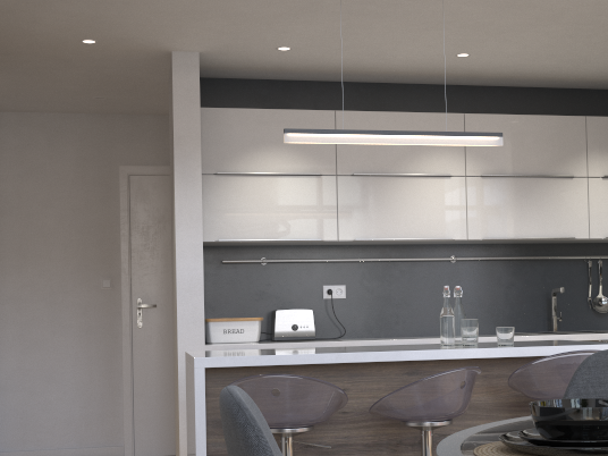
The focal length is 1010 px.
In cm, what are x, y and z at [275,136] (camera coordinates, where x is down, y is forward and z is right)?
(-54, 610, -17)

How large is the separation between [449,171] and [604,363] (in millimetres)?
3819

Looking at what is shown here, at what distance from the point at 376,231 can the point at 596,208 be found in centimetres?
147

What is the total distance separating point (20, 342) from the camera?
23.7ft

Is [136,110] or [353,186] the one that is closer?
[353,186]

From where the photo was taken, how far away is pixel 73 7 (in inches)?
196

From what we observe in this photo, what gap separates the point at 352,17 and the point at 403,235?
60.9 inches

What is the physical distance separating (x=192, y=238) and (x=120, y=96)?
1.66 m

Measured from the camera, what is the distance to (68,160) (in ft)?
24.3

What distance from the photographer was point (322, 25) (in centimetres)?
529

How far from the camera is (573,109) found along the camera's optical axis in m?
6.77

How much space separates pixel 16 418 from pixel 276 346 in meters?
2.47

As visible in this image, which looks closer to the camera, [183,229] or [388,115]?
[183,229]

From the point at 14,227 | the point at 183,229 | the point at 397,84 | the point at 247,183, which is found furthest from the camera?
the point at 14,227

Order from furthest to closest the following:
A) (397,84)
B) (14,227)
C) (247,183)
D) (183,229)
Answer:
1. (14,227)
2. (397,84)
3. (247,183)
4. (183,229)

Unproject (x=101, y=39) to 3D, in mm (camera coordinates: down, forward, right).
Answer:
(-1000, 5520, -1072)

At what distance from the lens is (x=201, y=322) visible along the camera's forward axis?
565 centimetres

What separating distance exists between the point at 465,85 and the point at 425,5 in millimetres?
1776

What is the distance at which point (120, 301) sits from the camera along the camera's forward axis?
24.2 ft

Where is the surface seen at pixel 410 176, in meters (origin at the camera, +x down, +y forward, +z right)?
(-0.32, 6.23, 0.66)

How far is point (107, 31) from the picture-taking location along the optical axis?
17.6ft

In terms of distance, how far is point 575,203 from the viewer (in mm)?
6370

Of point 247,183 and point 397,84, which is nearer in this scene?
point 247,183
